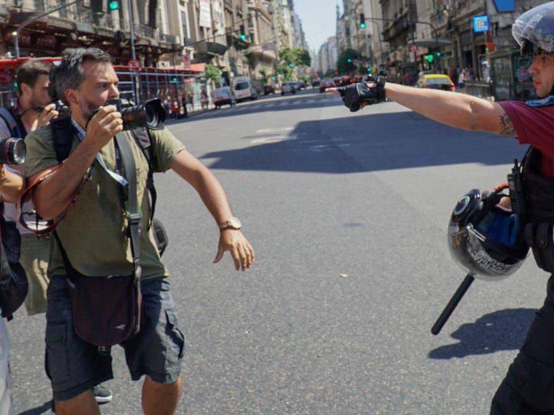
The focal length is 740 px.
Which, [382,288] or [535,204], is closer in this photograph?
[535,204]

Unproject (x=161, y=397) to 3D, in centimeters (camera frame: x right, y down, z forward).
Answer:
(-46, 75, 290)

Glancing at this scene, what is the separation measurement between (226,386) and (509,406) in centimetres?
175

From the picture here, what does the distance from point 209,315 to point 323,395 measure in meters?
1.58

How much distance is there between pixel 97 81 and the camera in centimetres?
275

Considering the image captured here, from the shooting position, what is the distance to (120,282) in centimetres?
274

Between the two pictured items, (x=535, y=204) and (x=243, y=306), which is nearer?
(x=535, y=204)

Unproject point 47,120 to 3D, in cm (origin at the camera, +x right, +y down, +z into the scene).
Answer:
(-117, -44, 369)

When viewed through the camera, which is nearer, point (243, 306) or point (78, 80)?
point (78, 80)

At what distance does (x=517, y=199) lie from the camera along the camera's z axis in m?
2.61

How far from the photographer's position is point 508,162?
11.6 m

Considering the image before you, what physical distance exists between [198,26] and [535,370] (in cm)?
7088

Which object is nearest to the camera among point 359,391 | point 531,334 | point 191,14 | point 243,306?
point 531,334

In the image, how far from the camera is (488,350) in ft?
13.8

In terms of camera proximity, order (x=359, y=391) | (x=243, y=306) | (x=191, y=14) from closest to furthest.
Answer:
(x=359, y=391) < (x=243, y=306) < (x=191, y=14)

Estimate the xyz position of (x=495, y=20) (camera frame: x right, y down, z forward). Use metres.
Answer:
(11.61, -9.93, 39.31)

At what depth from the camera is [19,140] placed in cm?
244

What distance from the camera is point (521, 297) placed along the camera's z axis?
517 centimetres

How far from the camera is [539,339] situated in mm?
2476

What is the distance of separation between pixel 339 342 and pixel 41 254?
1.82 metres

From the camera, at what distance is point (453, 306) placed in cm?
296

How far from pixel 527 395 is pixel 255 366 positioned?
6.37ft

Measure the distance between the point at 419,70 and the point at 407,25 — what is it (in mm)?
7300
